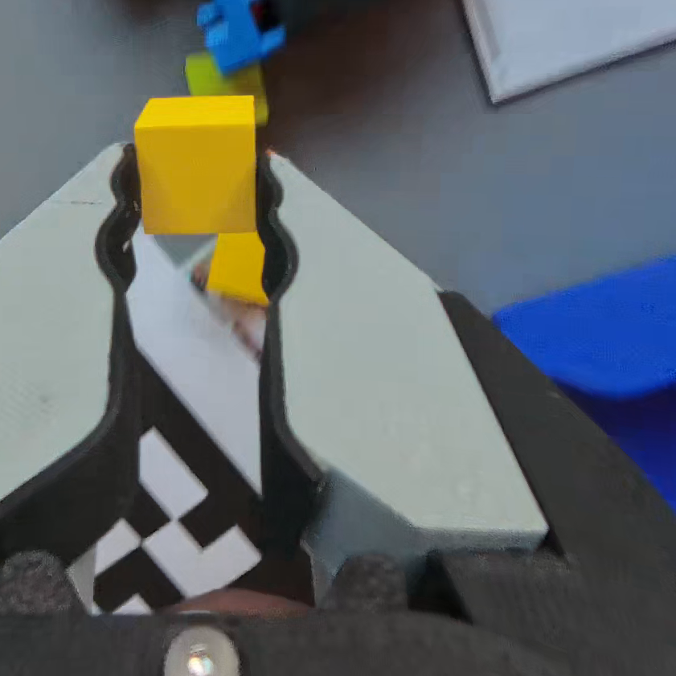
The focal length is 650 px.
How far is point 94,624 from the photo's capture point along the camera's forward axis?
2.13 inches

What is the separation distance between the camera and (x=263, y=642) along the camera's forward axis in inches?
2.22

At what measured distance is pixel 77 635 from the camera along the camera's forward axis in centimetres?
5.3

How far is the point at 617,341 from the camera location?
0.211 meters

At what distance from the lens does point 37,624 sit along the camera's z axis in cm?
5.3

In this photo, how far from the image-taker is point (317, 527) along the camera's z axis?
77mm

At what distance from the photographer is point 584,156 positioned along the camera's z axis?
0.872ft

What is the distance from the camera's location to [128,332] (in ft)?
0.284
